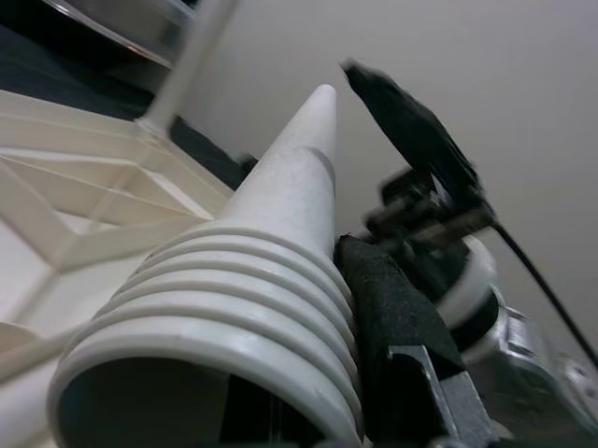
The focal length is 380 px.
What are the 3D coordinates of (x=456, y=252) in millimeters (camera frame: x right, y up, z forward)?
(77, -14, 187)

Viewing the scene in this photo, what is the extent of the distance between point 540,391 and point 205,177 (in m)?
0.498

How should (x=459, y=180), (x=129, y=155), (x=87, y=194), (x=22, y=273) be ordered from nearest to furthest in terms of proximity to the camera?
(x=459, y=180) → (x=22, y=273) → (x=87, y=194) → (x=129, y=155)

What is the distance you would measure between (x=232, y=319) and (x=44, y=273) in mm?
270

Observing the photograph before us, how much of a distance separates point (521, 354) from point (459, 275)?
2.43 inches

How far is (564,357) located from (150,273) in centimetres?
25.2

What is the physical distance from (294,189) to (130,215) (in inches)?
12.90

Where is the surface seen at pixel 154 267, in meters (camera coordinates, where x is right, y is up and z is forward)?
(-0.027, -0.008, 0.069)

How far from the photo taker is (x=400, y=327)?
6.4cm

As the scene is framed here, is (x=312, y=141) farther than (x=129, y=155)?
No

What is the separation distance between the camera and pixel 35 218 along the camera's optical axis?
0.941 ft

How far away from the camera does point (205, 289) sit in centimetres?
6.3

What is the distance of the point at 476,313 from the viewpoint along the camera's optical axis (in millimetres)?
188

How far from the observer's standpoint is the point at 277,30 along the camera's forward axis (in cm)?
84.9

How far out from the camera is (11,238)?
0.273 metres

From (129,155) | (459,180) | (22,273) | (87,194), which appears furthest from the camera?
(129,155)

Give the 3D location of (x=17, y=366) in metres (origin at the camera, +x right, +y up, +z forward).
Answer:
(-0.138, -0.068, 0.182)

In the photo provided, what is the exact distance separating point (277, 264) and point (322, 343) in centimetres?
1.5

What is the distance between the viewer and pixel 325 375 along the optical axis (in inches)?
2.37

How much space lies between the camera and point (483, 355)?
19.8cm

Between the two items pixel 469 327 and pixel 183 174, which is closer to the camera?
pixel 469 327

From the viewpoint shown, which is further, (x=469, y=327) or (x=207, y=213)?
(x=207, y=213)

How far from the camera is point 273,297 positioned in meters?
0.062
